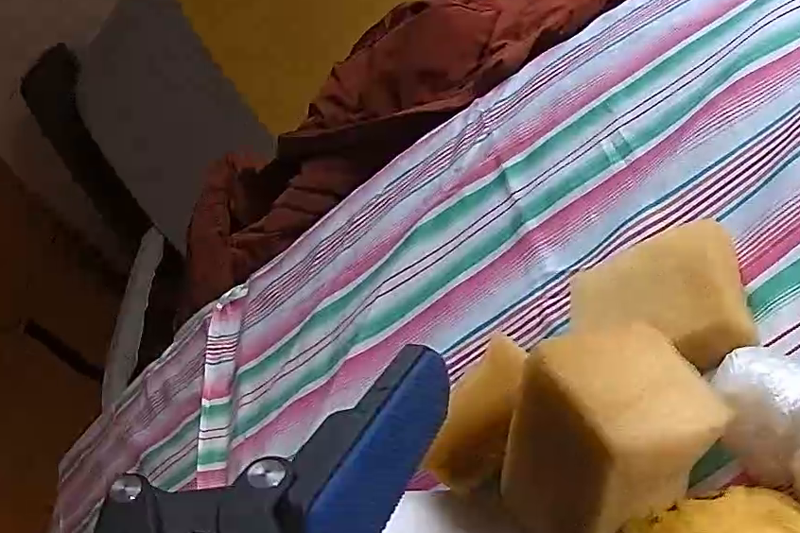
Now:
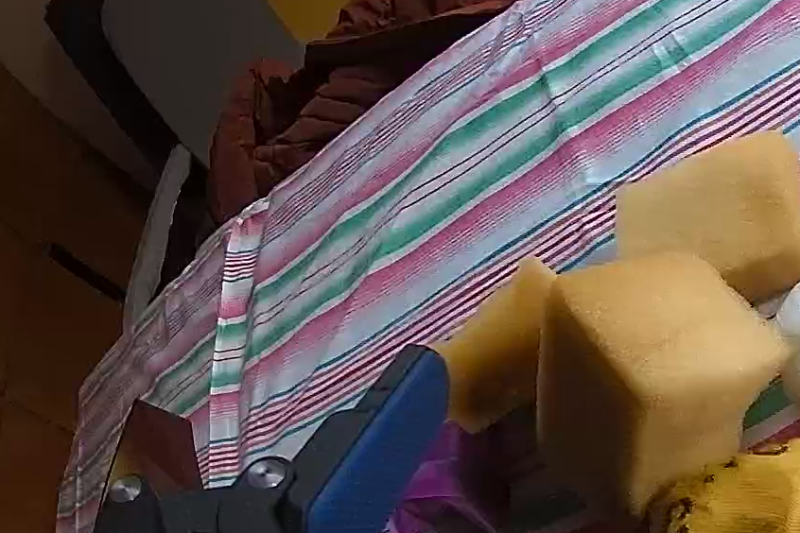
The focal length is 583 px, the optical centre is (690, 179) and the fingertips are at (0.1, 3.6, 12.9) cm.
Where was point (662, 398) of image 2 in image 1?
[629, 450]
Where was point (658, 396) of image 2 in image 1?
[626, 449]
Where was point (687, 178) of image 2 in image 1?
[634, 264]
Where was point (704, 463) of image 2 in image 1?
[650, 508]
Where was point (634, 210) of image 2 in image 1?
[588, 295]
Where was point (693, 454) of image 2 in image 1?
[647, 500]
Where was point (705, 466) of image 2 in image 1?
[651, 510]
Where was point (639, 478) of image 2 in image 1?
[602, 524]
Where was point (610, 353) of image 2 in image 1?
[586, 412]
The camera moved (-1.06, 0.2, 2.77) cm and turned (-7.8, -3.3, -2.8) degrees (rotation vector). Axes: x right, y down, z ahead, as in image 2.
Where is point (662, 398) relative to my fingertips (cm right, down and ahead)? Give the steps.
Match in image 1: (629, 450)
Lens distortion: too large to triangulate
Depth: about 12.5 cm
Right of the camera: about -0.6 cm
Down from the camera: about 4.9 cm
From the fingertips = (right, down, depth) - fingertips = (-0.6, 4.9, 12.5) - (0.1, 3.6, 12.9) = (-0.7, 1.3, -0.4) cm
Between the fingers? maybe
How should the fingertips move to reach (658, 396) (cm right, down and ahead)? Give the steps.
Match in image 1: (626, 449)
Lens distortion: too large to triangulate
Depth: about 12.5 cm
Right of the camera: about -0.7 cm
Down from the camera: about 4.9 cm
From the fingertips = (right, down, depth) - fingertips = (-0.7, 4.9, 12.5) - (0.1, 3.6, 12.9) = (-0.8, 1.3, -0.4) cm
Between the fingers? maybe
